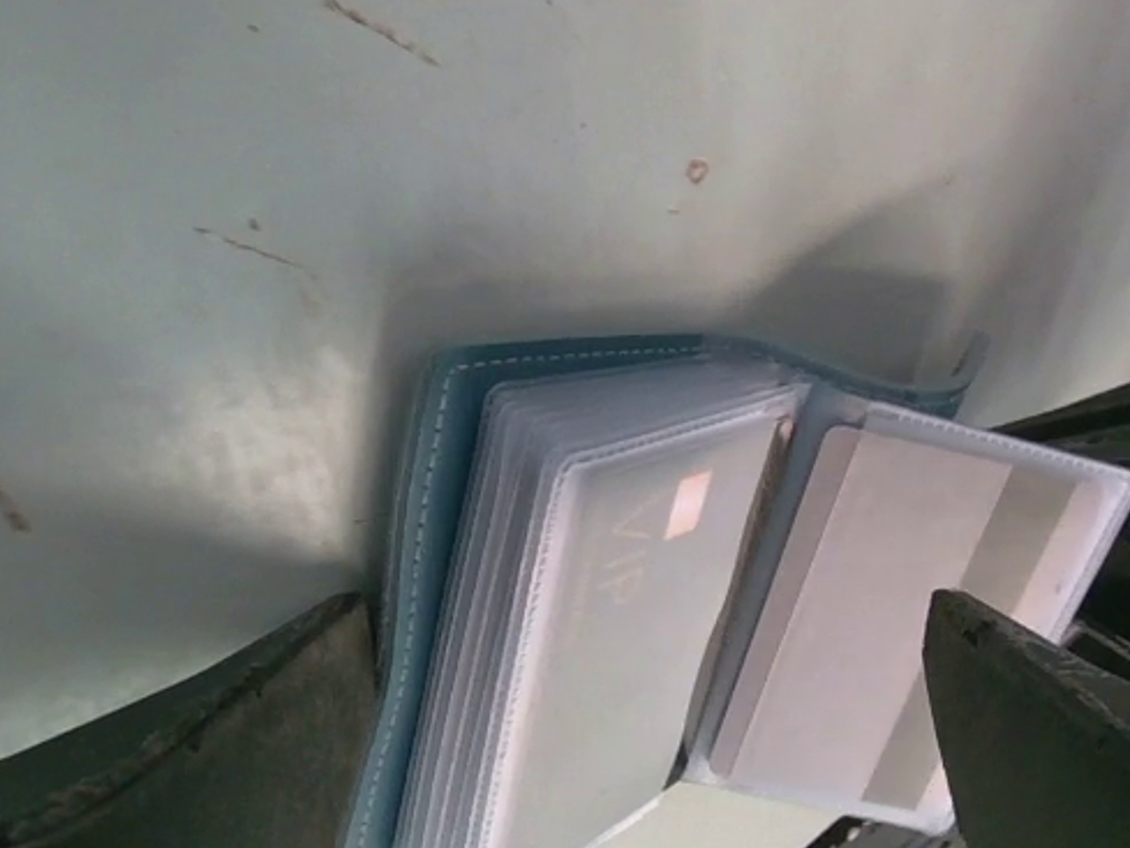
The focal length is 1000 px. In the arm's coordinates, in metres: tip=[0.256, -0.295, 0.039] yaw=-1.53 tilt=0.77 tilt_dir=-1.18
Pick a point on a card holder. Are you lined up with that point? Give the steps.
Card holder: pixel (467, 373)
Going straight down, the gripper lands at: (622, 590)
Gap right in the image ≈ -0.010 m
Gap up in the image ≈ 0.033 m
Image right, in the arm's axes = (cos(yaw), sin(yaw)) = (cos(-1.53), sin(-1.53)) = (0.041, -0.999)
Image up, in the arm's axes = (-sin(yaw), cos(yaw)) = (0.999, 0.041)
Move = gap right × image right + gap up × image up = -0.010 × (0.041, -0.999) + 0.033 × (0.999, 0.041) = (0.033, 0.011) m
New position = tip + move = (0.256, -0.295) + (0.033, 0.011) = (0.289, -0.284) m
Length of the move = √(0.033² + 0.011²) = 0.035 m
Lined up (within 0.02 m)? 0.035 ≥ 0.02, so no
